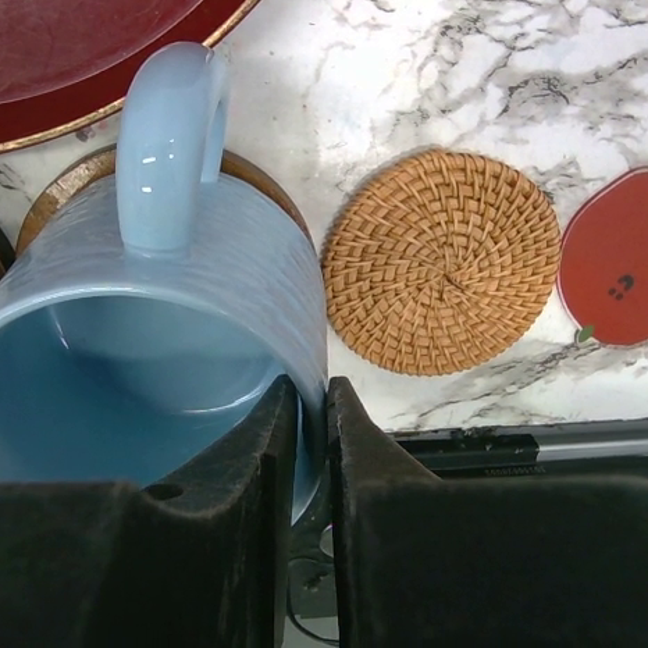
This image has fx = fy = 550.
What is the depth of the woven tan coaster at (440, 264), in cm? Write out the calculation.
Physical size ≈ 9.6 cm
Edges: (388, 368), (492, 160)
Apparent size = √((492 − 388)² + (368 − 160)²) = 233 px
Depth = focal length × physical size ÷ apparent size = 550 × 9.6 ÷ 233 = 22.7 cm
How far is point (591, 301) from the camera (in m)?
0.244
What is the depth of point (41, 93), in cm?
16.9
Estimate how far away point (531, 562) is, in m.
0.031
